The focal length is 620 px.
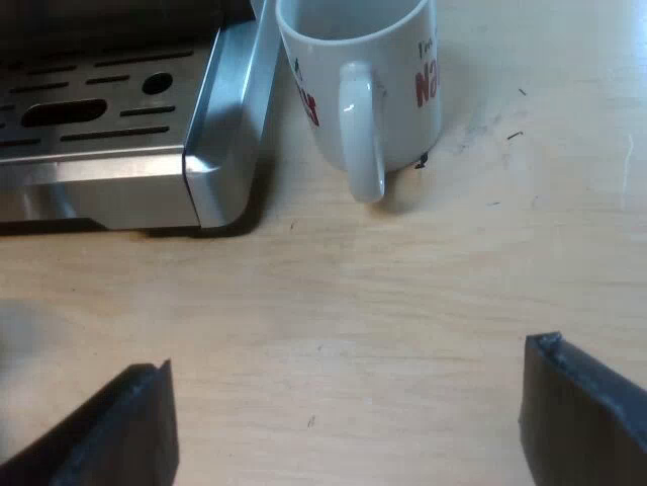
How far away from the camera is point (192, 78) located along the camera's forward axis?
36.1 cm

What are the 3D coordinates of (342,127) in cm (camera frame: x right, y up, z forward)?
(0.4, 6.0, 29.0)

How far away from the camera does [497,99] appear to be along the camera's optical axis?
383mm

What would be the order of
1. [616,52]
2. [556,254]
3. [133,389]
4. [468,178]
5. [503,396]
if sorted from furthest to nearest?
[616,52]
[468,178]
[556,254]
[503,396]
[133,389]

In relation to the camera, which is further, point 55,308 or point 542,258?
point 55,308

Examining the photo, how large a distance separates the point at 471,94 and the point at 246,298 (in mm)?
191

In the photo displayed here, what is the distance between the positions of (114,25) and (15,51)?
73mm

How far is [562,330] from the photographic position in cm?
29.1

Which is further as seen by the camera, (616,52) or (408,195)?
(616,52)

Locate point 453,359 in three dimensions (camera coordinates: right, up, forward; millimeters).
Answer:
(57, -50, 293)

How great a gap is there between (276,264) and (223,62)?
0.413ft

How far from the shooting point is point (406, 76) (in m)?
0.317

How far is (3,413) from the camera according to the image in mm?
325

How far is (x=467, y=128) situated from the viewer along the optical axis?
0.375 metres

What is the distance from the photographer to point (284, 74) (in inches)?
17.11

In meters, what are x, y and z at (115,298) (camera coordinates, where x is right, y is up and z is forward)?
(-0.124, -0.025, 0.354)

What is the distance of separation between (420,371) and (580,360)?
201 millimetres

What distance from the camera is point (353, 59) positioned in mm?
298

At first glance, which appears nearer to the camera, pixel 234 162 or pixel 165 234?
pixel 234 162

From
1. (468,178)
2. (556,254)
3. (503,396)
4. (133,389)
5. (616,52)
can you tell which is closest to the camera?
(133,389)

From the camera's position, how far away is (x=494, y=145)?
1.192 ft

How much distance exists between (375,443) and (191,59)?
9.67 inches

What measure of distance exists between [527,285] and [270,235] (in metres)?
0.144
